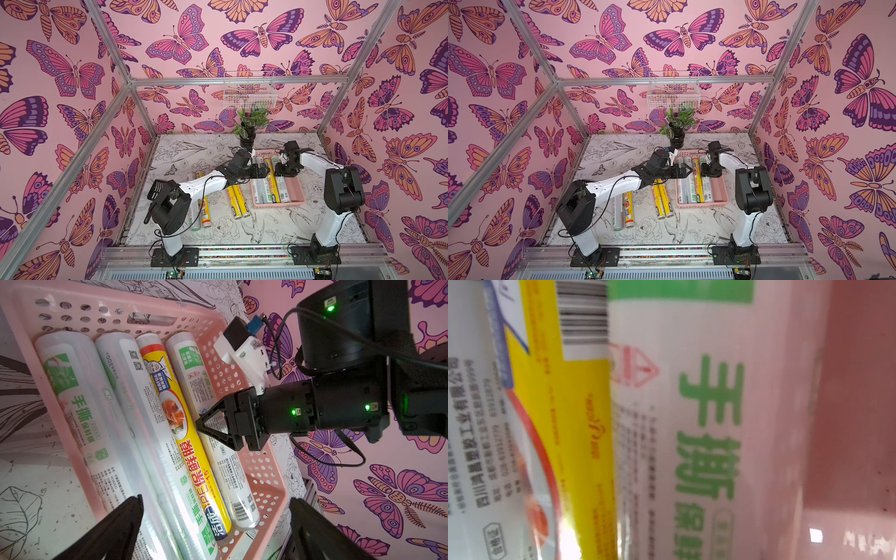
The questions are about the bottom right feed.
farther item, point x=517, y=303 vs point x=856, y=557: point x=856, y=557
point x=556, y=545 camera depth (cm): 9
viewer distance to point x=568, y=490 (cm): 9
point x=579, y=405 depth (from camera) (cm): 8
